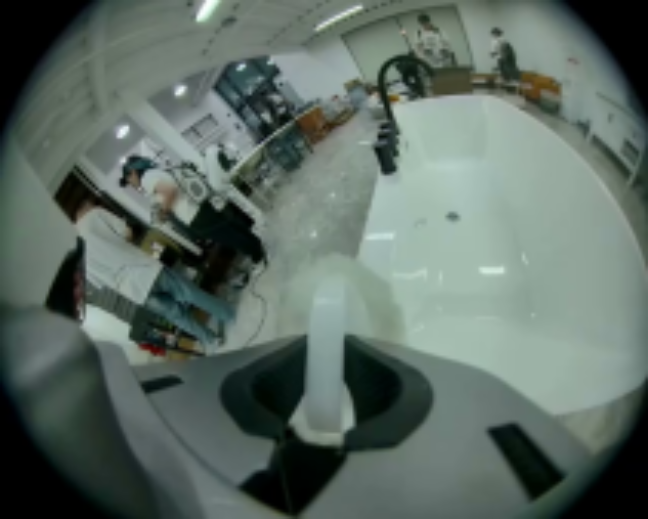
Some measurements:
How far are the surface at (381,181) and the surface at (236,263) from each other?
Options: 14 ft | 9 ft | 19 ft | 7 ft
7 ft
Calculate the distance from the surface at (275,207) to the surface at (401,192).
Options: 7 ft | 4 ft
7 ft
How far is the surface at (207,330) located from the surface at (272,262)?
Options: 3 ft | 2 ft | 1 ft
3 ft
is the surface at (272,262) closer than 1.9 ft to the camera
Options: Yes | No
No
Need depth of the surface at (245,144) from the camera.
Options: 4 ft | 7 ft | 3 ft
7 ft
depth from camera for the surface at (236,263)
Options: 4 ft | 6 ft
6 ft
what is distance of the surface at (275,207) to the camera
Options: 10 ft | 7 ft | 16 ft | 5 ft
7 ft
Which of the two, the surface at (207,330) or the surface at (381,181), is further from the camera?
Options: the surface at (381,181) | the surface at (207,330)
the surface at (207,330)
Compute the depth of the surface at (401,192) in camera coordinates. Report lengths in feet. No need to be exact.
1 ft
